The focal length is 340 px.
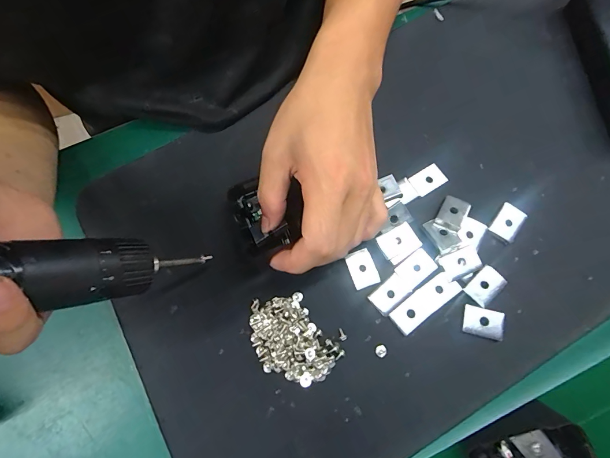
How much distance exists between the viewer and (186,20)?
0.232 metres

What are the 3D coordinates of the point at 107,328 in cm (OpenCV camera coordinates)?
(-15.0, 7.6, 25.6)

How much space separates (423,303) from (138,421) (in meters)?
0.222

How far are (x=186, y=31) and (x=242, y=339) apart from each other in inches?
8.86

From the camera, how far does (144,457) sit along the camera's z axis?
0.233 m

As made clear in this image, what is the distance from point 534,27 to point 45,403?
1.736 feet

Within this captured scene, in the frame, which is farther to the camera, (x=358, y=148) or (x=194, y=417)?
(x=194, y=417)

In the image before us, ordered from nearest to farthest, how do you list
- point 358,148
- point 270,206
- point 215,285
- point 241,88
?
point 358,148
point 270,206
point 215,285
point 241,88

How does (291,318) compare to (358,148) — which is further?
(291,318)

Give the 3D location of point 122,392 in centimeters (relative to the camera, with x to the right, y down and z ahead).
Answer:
(-13.3, 12.0, 24.7)

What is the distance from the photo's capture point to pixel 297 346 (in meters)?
0.240

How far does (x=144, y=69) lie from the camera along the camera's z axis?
0.256m

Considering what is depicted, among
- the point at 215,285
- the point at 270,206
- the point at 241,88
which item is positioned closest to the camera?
the point at 270,206

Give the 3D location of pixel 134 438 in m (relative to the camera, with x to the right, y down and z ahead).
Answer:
(-0.120, 0.147, 0.238)

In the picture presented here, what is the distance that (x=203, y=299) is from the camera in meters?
0.259

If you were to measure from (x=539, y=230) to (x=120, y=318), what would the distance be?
1.094 ft

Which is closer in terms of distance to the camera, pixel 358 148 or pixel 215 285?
pixel 358 148

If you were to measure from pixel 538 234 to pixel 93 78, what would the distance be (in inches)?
14.31

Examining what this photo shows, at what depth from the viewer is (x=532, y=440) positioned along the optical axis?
0.218 m

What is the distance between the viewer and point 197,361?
24.5 centimetres

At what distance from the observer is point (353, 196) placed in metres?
0.206

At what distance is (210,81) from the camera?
28.2 centimetres

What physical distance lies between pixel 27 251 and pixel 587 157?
39.5 centimetres
